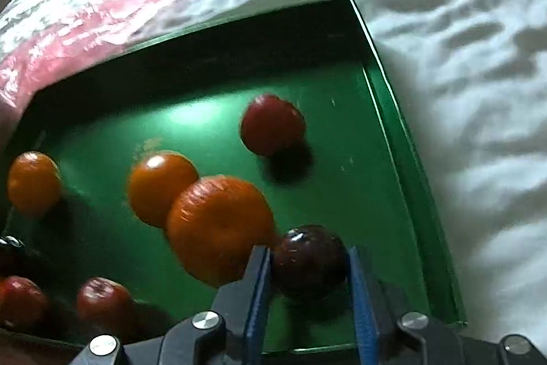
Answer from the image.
Input: Packing a shelf left to right in the order shown in the photo, does the large orange near (220, 218) go in after or before the small dark fruit near (311, 260)?
Output: before
Input: If this picture were rotated 180 degrees, would the large orange near (220, 218) end up to the right or left of the small dark fruit near (311, 260)?
Output: right
Input: Which vertical edge of the frame is not the closest one to the green tray near (180, 91), right or left?
Output: right
